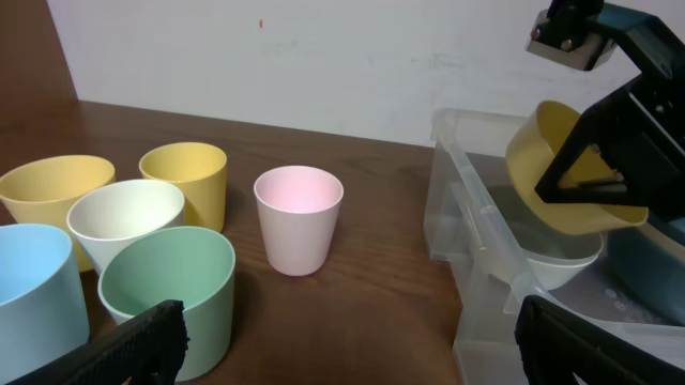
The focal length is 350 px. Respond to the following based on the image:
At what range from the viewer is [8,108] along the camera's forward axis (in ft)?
1.783

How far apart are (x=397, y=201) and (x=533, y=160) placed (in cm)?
22.3

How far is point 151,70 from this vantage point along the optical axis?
60.4 cm

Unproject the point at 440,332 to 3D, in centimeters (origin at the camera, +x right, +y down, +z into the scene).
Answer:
(8.0, 11.7, 29.2)

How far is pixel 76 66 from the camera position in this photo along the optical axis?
618 mm

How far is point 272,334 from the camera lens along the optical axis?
0.276 m

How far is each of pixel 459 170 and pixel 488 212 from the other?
0.055 metres

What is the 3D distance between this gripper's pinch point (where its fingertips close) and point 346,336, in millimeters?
203

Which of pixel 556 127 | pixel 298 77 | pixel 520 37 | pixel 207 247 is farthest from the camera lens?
pixel 298 77

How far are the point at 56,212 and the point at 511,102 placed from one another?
0.588 metres

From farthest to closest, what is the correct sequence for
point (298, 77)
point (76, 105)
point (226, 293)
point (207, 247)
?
point (76, 105) → point (298, 77) → point (207, 247) → point (226, 293)

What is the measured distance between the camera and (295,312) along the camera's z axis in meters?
0.296

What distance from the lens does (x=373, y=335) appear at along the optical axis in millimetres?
284

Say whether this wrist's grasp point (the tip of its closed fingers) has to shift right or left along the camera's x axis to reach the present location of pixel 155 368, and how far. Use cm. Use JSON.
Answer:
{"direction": "left", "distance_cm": 4.5}

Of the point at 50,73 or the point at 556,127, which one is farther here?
the point at 50,73

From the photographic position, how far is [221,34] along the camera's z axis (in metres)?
0.560

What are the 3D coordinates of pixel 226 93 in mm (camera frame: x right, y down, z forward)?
(-209, -176, 609)

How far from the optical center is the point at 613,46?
0.656 ft

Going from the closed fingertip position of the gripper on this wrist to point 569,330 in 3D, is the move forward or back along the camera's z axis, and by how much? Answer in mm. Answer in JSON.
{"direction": "back", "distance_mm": 29}

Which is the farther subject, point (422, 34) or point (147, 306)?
point (422, 34)

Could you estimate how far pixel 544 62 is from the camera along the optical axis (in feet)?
1.700

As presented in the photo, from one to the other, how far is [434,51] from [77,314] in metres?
0.528

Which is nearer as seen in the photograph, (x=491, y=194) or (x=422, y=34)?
(x=491, y=194)

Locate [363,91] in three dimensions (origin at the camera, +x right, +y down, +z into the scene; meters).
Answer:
(0.030, -0.169, 0.576)

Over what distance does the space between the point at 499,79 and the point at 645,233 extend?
315 millimetres

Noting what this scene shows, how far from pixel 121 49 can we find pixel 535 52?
652 millimetres

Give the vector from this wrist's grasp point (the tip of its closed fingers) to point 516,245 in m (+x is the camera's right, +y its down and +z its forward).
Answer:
(0.089, -0.007, 0.083)
